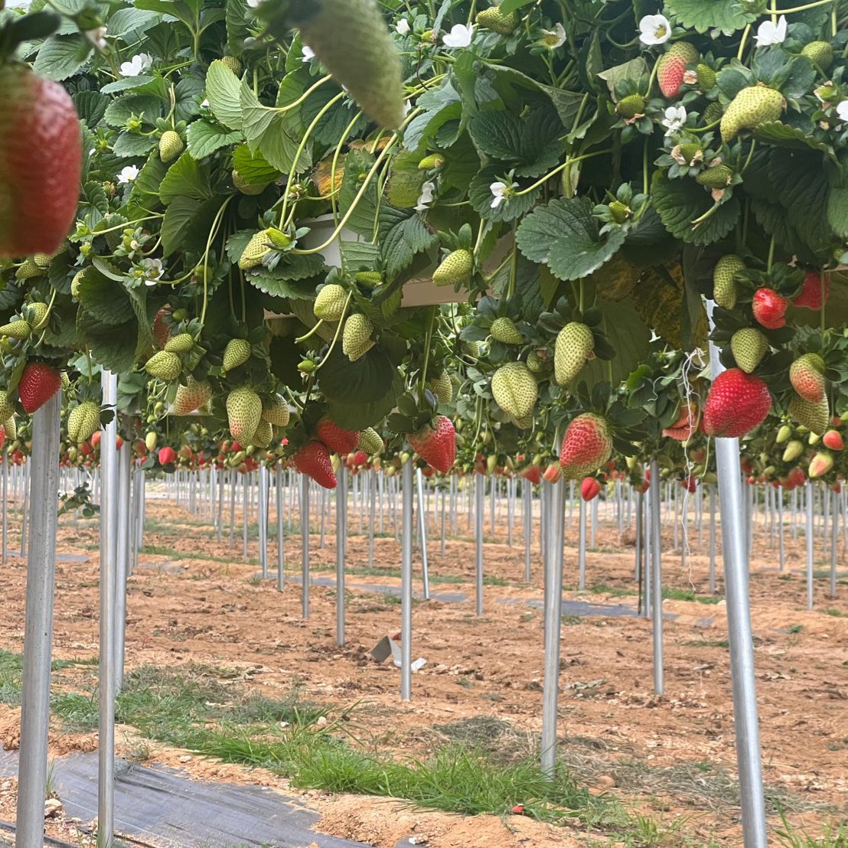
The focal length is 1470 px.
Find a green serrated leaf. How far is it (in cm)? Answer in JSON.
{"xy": [566, 238], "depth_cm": 97.1}
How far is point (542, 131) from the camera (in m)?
1.008
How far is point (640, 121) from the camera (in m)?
0.947
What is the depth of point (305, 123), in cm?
116.0
